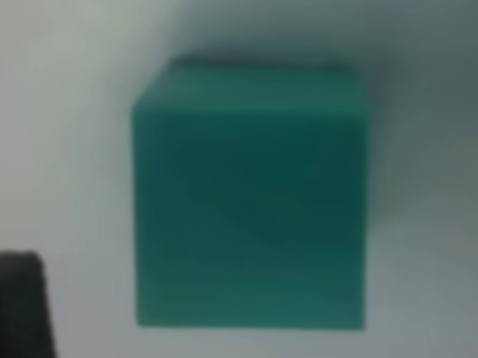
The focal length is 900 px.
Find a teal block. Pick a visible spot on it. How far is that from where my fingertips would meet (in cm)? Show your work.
Where the fingertips would meet: at (325, 284), depth ≈ 12.0 cm
Teal block: at (252, 194), depth ≈ 15.3 cm
Forward = object depth - fingertip depth = 15.3 - 12.0 = 3.3 cm
Right of the fingertips ≈ -1.2 cm
Down from the fingertips ≈ -0.7 cm
Total distance = √(forward² + right² + down²) = √(3.3² + (-1.2)² + (-0.7)²) = 3.6 cm
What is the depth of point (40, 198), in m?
0.189
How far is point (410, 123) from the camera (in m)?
0.186
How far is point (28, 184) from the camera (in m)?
0.189
